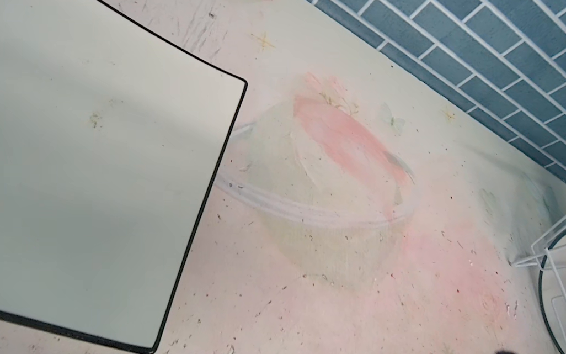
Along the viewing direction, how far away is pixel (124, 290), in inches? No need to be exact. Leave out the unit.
10
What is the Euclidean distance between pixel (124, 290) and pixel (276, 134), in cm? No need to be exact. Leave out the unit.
18
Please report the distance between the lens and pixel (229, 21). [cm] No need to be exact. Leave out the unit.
39
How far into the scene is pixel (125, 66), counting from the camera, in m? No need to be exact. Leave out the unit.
0.31
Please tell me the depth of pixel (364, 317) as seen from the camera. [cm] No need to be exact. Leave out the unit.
33
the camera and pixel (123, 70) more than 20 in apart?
No.
